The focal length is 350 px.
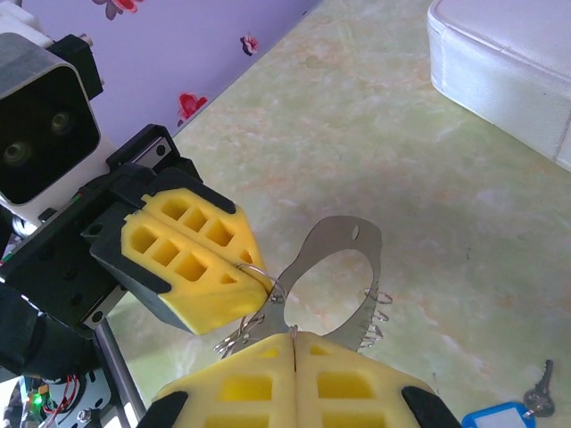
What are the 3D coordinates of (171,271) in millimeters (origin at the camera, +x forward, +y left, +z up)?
(134, 45, -22)

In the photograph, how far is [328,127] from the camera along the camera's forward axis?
1.579ft

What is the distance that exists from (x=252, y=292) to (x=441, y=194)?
292 millimetres

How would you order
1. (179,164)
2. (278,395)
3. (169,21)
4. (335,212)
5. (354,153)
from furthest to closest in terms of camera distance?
1. (169,21)
2. (354,153)
3. (335,212)
4. (179,164)
5. (278,395)

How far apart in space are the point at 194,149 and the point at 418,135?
0.349 m

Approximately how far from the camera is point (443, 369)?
0.920 feet

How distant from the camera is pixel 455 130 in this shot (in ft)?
1.307

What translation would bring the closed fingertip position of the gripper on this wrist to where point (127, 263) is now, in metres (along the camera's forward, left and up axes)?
(0.041, 0.064, 0.018)

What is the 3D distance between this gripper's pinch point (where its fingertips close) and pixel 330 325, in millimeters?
255

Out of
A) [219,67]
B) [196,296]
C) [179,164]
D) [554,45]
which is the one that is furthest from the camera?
[219,67]

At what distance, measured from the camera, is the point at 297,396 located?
0.202 ft

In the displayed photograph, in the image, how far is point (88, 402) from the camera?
1.254ft

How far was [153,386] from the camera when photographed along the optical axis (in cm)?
37.2

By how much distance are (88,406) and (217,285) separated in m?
0.364

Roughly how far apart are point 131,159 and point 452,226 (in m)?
0.295

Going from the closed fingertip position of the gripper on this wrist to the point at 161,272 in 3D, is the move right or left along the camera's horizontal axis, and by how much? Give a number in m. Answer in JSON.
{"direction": "left", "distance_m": 0.050}

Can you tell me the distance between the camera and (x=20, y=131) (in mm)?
112

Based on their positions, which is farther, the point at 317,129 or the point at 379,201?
the point at 317,129

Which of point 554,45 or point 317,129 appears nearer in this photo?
point 554,45

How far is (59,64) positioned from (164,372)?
35.1 cm

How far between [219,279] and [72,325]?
82 mm

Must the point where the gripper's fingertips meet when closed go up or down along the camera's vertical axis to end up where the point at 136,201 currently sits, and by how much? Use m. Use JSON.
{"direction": "up", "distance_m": 0.042}

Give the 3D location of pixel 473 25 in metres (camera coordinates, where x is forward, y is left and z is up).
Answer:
(0.347, -0.187, 0.191)

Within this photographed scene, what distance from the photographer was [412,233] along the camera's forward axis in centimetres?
35.3

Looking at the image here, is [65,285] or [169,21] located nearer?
[65,285]

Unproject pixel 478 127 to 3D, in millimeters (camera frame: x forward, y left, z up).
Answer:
(389, -215, 98)

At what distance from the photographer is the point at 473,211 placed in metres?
0.340
